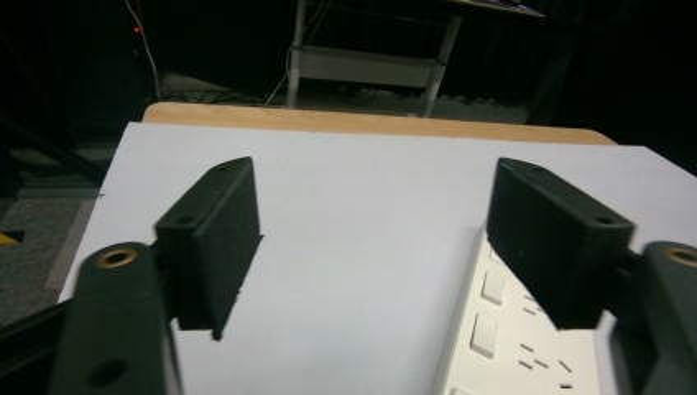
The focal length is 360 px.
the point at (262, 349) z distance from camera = 21 centimeters.
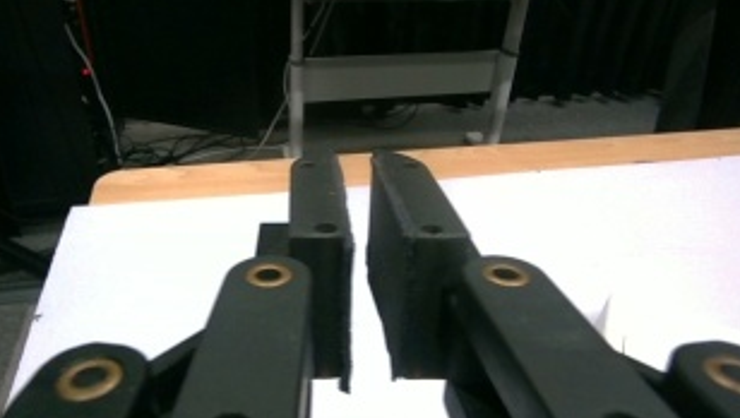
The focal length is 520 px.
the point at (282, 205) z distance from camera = 42 centimeters.
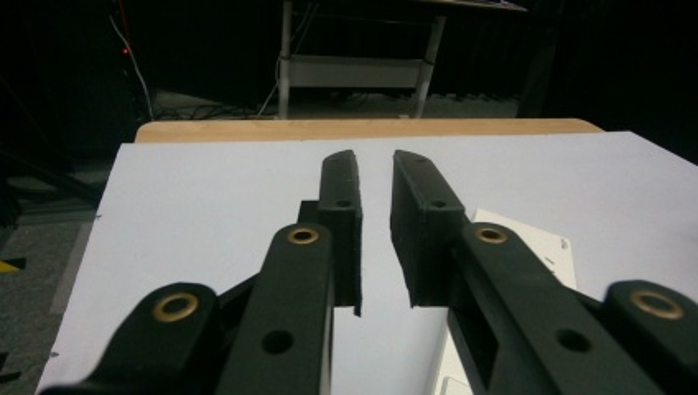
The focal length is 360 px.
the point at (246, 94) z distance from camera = 194 centimeters.
